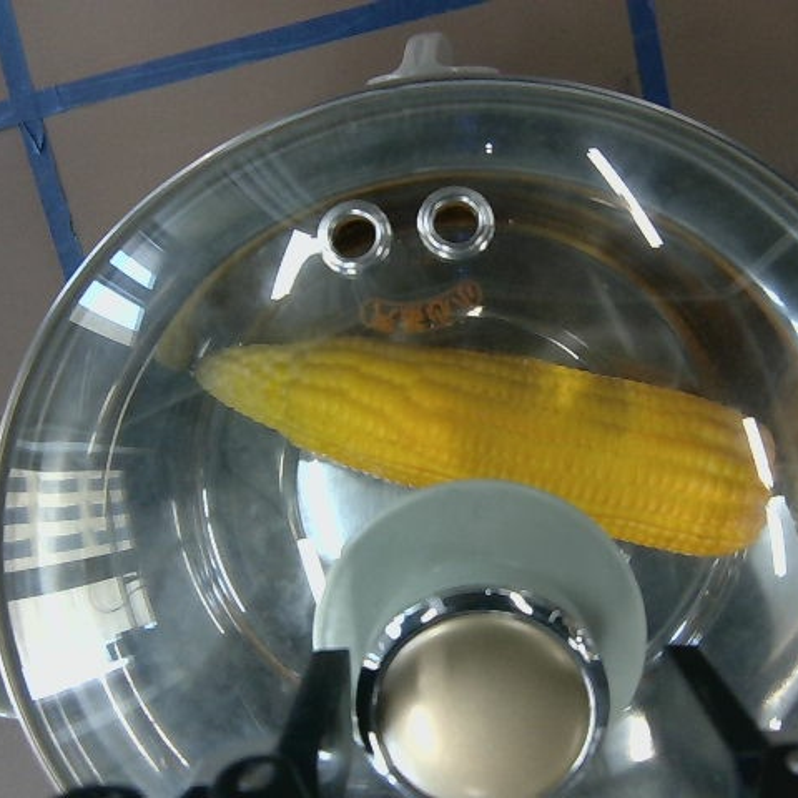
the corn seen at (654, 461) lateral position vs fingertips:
48 mm to the right
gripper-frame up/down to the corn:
35 mm up
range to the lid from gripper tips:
130 mm
